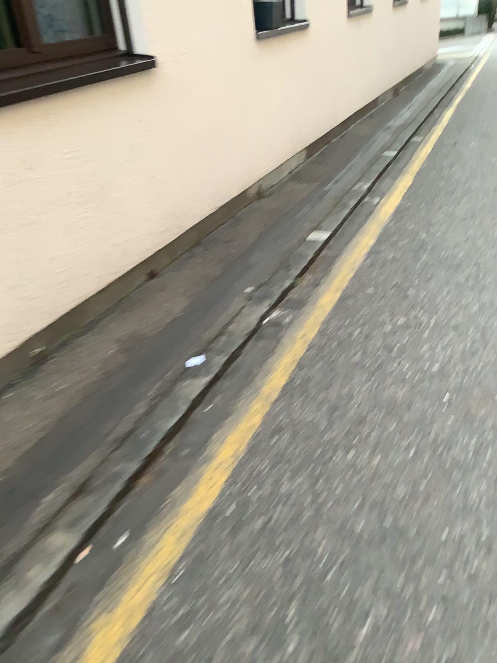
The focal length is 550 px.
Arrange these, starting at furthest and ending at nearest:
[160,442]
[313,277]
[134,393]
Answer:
[313,277] → [134,393] → [160,442]

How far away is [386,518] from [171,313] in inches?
58.7

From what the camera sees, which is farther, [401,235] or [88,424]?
[401,235]

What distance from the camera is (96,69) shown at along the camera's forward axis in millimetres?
2402

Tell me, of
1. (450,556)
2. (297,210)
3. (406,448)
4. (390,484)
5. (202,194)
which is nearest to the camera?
(450,556)

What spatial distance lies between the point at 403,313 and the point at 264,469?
116 cm

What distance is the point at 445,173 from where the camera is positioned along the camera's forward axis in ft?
15.3

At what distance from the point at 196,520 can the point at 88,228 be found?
4.87 feet

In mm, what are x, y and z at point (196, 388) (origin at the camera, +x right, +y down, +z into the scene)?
(-196, 249, 2135)

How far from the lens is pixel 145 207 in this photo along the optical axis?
9.50 feet

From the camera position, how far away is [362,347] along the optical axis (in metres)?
2.33

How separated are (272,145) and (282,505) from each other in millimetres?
3478

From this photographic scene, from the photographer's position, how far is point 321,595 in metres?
1.34

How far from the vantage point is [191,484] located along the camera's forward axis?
1722 mm

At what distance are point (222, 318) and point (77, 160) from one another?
0.95 meters

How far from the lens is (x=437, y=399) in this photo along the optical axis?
196 cm

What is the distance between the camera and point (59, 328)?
2438mm

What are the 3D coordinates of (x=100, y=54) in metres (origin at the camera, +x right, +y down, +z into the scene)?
(-0.68, -1.26, 2.57)

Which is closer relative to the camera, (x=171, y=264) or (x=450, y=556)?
(x=450, y=556)

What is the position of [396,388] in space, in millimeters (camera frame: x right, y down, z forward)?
(552, 238, 2043)

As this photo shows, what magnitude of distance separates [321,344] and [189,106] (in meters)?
1.69

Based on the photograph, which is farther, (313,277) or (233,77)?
(233,77)

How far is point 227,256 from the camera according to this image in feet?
10.7
